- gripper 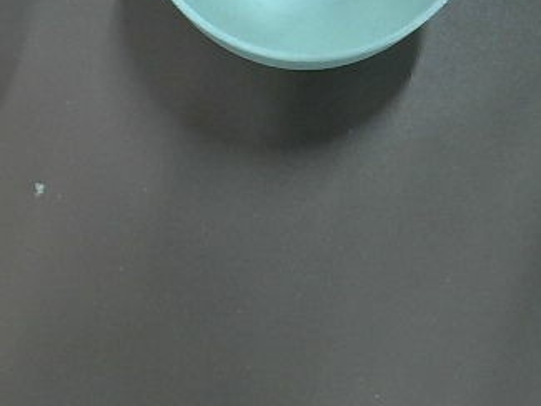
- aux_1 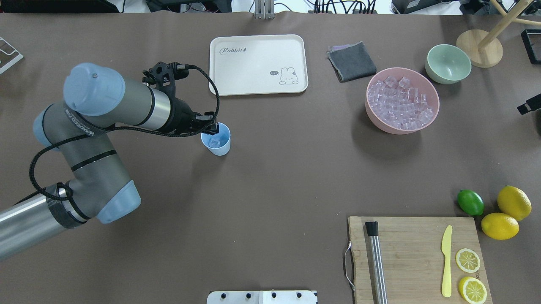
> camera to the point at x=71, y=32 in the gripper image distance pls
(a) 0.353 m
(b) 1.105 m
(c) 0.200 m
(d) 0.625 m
(a) 0.353 m
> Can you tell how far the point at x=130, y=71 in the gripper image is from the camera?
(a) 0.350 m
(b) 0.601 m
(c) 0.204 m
(a) 0.350 m
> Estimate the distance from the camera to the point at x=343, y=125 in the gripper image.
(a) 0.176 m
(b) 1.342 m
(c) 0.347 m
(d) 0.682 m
(c) 0.347 m
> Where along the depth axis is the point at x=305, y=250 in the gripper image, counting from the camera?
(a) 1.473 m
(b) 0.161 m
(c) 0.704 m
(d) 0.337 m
(d) 0.337 m
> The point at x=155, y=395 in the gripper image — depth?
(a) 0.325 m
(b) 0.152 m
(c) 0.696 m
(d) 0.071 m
(a) 0.325 m
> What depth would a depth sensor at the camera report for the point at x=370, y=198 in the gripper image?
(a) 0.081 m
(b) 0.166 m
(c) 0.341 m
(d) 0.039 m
(c) 0.341 m
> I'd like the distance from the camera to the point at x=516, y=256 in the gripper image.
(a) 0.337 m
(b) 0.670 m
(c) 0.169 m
(a) 0.337 m
